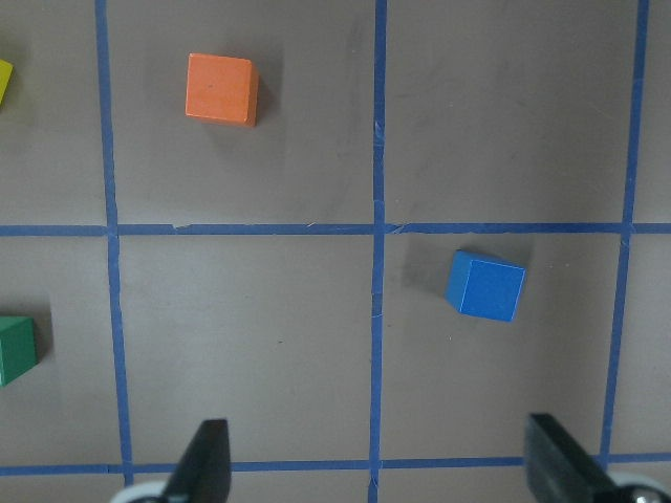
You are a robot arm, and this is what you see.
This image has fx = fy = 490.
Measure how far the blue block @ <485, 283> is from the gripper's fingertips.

~28.4 cm.

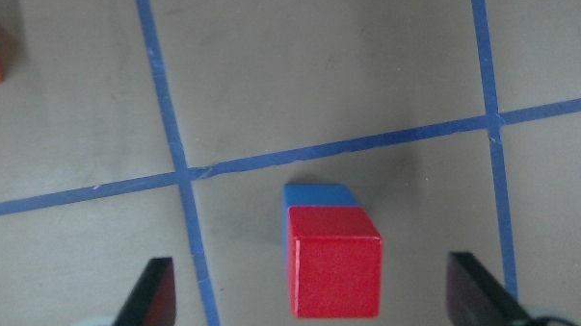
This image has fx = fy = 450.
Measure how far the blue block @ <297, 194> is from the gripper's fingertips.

~15.6 cm.

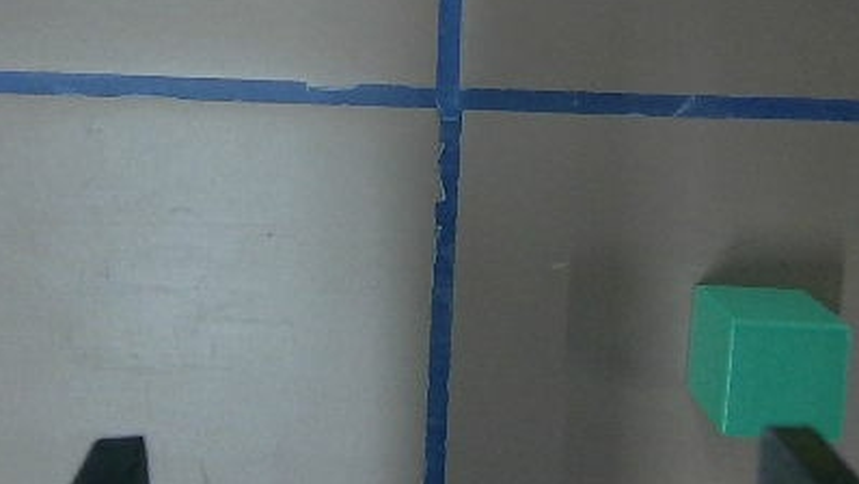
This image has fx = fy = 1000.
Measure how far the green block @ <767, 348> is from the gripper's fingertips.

~28.5 cm.

